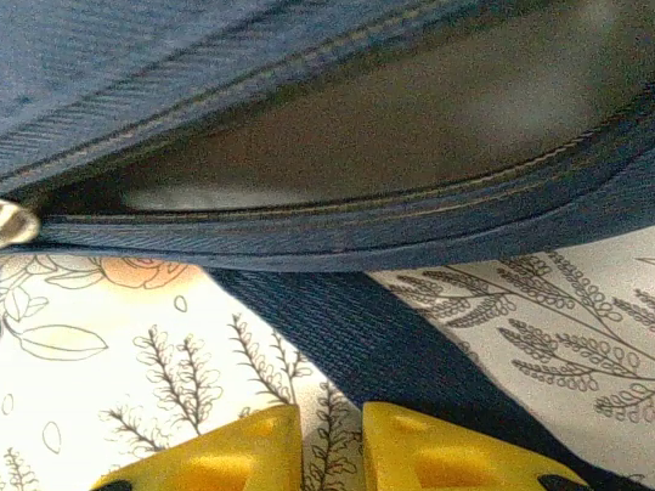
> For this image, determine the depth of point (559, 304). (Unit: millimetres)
~113 millimetres
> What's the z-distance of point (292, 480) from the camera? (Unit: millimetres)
~72 millimetres
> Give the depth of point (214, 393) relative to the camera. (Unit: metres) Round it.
~0.10 metres
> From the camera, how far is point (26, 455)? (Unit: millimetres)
~94 millimetres
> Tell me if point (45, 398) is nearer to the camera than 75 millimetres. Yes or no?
no
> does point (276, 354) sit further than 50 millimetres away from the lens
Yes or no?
yes
